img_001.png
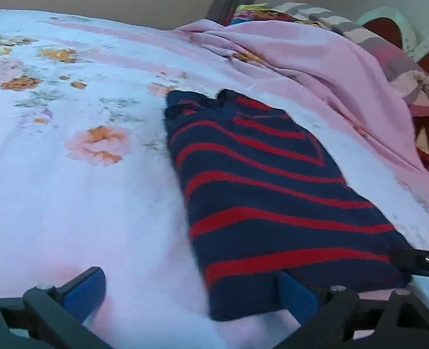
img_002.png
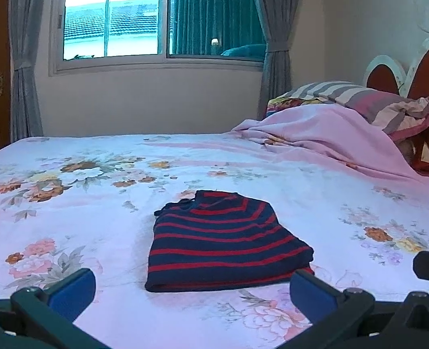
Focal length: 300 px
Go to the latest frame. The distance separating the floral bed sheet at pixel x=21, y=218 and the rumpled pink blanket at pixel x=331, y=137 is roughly 96.3 cm.
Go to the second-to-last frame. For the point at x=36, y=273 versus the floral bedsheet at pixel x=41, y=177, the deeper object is the floral bedsheet at pixel x=41, y=177.
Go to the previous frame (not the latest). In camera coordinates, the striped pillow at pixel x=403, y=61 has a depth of 70.8 cm.
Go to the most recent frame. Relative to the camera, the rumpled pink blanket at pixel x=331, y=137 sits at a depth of 100.0 cm.
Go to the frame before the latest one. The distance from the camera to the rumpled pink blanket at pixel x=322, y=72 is 65.0 cm.
